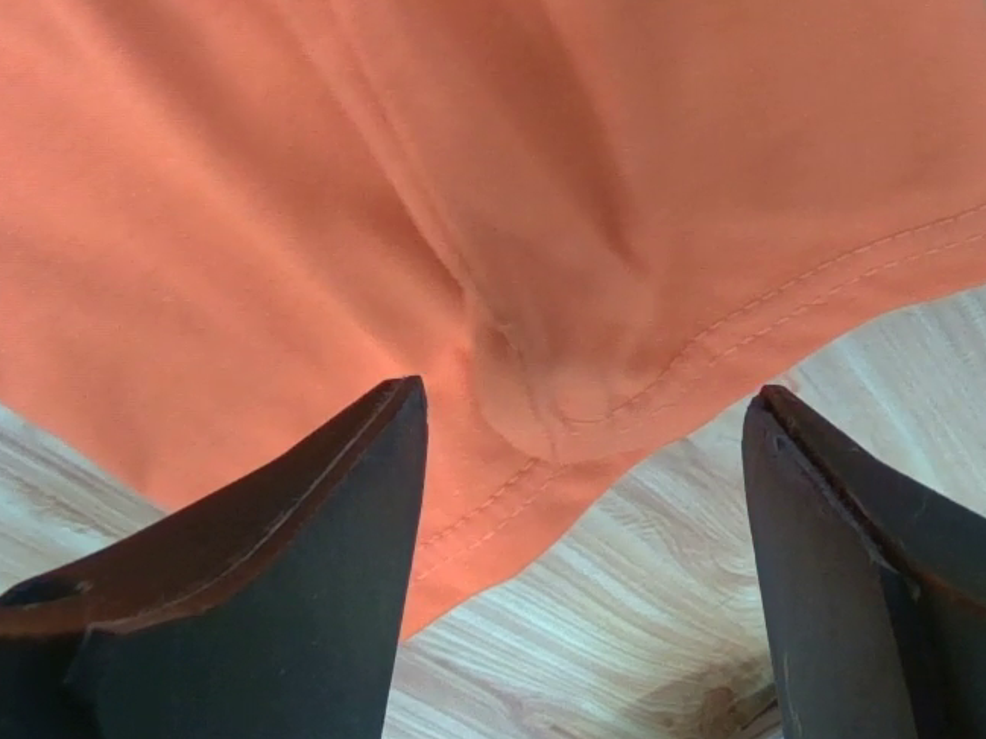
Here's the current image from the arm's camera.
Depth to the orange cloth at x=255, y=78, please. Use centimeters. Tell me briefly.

About 15.9 centimetres from the camera.

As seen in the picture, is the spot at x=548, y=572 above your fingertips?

No.

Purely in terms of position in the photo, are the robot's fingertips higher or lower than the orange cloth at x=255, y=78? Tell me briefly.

In the photo, the robot's fingertips appear lower than the orange cloth at x=255, y=78.

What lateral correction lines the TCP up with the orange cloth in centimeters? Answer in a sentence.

It's 5.3 centimetres left.

